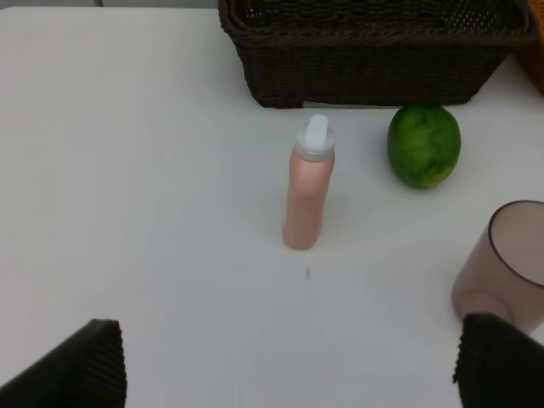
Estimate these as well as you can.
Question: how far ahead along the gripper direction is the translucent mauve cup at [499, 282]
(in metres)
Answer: about 0.184 metres

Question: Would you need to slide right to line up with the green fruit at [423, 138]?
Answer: yes

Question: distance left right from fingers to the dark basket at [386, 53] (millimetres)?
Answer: 99 millimetres to the right

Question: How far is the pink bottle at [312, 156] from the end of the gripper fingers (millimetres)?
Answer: about 239 millimetres

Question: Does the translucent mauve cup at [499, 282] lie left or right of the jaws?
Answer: right

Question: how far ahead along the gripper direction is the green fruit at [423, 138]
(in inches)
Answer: about 13.0 inches

